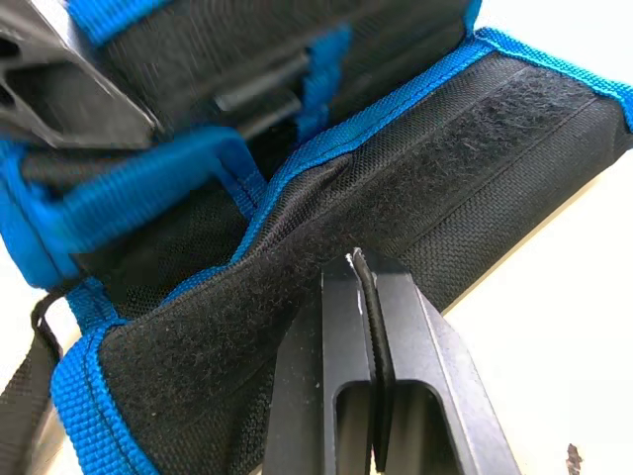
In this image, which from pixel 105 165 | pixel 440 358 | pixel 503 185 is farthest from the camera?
pixel 503 185

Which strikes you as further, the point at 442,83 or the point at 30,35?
the point at 442,83

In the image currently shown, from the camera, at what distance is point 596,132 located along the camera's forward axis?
11.9cm

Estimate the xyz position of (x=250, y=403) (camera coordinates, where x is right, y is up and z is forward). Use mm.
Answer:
(-15, -38, 85)

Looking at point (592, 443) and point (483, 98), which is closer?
point (592, 443)

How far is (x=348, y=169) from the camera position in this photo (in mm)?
116

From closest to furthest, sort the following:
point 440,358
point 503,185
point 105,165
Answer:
point 440,358, point 105,165, point 503,185

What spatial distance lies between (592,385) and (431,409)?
70 mm

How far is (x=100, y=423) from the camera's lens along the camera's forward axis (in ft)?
0.256

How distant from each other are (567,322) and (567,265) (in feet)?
0.058

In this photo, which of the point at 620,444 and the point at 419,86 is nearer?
the point at 620,444

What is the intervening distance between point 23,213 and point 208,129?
4.5 centimetres

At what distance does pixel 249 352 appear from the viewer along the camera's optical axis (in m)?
0.088

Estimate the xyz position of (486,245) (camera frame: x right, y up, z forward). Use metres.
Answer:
(0.047, -0.003, 0.108)

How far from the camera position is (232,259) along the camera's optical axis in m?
0.105

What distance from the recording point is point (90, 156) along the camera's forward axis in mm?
80

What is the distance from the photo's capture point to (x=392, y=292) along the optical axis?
2.85 inches

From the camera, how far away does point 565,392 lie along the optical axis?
0.097 meters

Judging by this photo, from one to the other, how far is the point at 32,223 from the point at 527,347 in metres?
0.127

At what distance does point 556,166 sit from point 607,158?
0.023 meters

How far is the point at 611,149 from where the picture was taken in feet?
0.399

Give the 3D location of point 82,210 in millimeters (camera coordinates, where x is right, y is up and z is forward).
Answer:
(-52, 5, 84)

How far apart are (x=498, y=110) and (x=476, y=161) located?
22 mm
